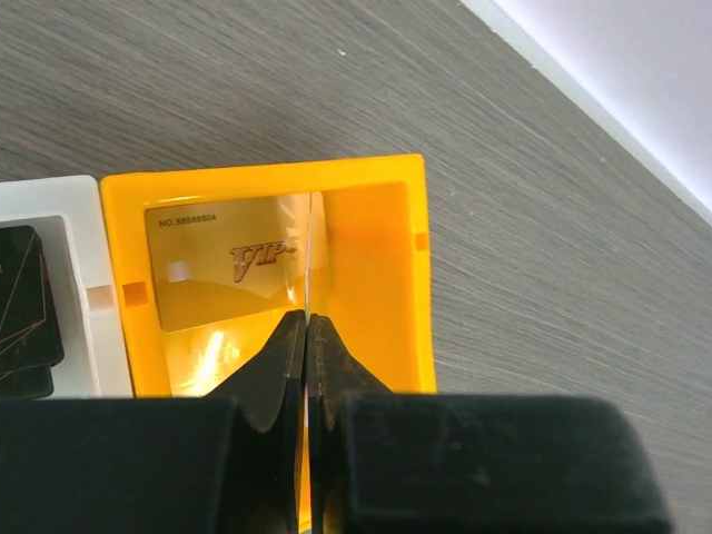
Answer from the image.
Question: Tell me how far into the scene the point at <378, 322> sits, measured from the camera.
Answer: 22.6 cm.

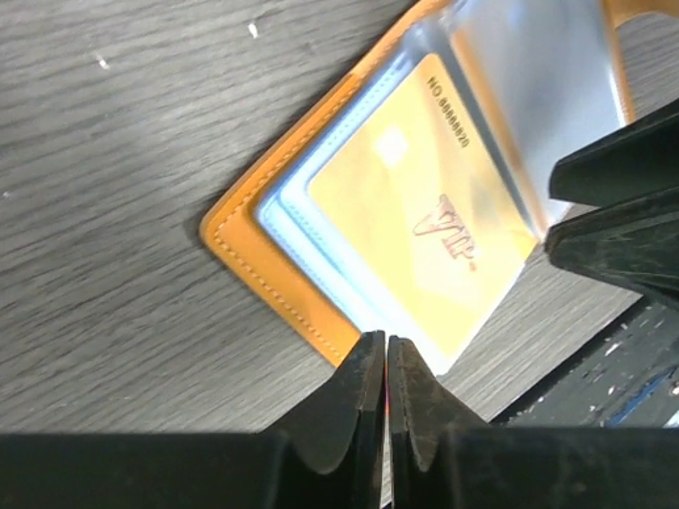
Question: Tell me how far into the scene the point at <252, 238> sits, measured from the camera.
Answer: 14.6 cm.

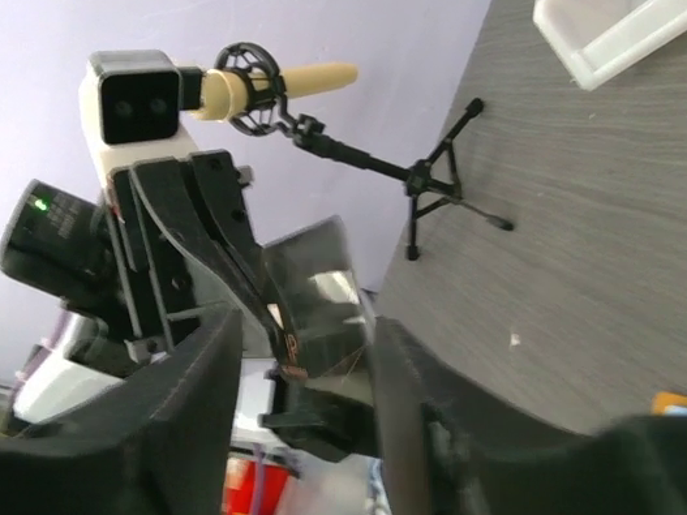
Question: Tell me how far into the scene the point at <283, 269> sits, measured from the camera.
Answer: 22.5 cm.

